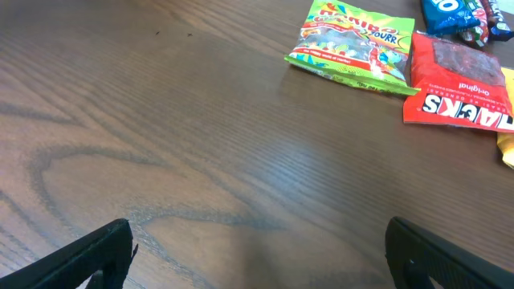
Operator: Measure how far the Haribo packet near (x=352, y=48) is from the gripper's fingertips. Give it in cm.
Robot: approximately 27 cm
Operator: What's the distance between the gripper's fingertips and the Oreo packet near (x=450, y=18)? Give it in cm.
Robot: approximately 42 cm
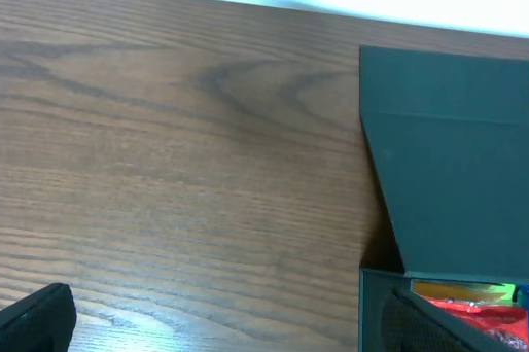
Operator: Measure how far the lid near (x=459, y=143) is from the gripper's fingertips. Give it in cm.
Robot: approximately 35 cm
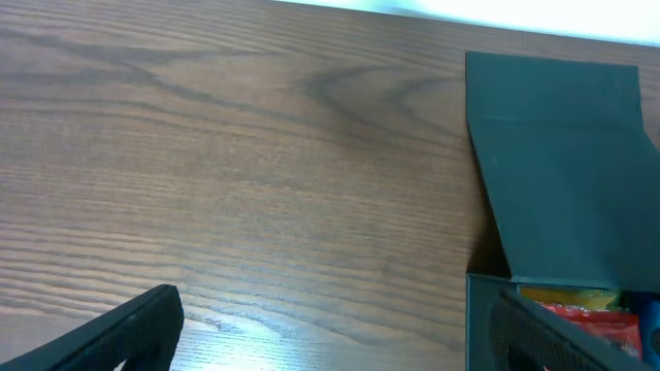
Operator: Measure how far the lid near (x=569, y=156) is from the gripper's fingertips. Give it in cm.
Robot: approximately 35 cm
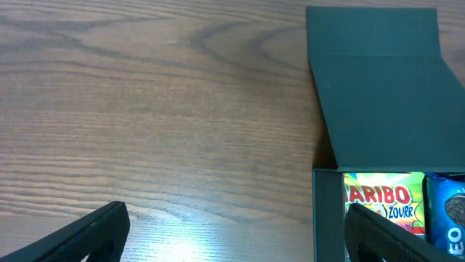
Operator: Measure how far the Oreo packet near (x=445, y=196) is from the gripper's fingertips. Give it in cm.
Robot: approximately 32 cm
